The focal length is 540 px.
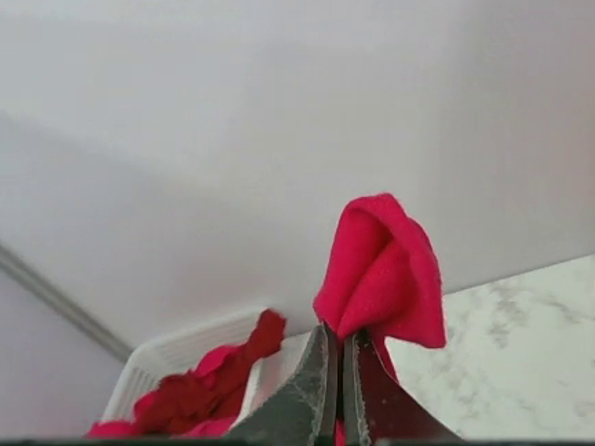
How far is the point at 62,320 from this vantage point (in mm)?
1086

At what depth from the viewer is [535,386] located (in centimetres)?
69.7

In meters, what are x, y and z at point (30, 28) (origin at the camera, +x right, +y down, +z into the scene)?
(-0.331, -0.242, 0.722)

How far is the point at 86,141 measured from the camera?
2.705ft

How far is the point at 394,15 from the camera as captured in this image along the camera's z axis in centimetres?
62.8

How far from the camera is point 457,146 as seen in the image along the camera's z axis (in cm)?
72.3

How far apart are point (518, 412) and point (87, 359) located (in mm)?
832

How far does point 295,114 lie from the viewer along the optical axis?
2.412 ft

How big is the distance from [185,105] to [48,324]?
566mm

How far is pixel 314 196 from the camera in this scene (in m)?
0.820

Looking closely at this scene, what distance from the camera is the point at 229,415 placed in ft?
3.082

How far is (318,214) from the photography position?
84.1cm

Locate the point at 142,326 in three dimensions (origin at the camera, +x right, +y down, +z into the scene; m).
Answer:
(-0.314, 0.213, 1.116)

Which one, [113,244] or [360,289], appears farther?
[113,244]

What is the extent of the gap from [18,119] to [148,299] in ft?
1.290

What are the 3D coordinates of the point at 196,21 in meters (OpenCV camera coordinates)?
(-0.119, -0.240, 0.676)

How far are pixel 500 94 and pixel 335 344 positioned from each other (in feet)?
2.039

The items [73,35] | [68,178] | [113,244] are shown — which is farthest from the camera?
[113,244]

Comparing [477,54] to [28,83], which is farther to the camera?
[28,83]

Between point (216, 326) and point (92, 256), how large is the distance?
0.257 meters

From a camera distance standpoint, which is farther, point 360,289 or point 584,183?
point 584,183

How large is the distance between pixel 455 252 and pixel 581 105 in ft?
0.964

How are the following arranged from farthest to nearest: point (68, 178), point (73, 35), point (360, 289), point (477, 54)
point (68, 178) → point (73, 35) → point (477, 54) → point (360, 289)
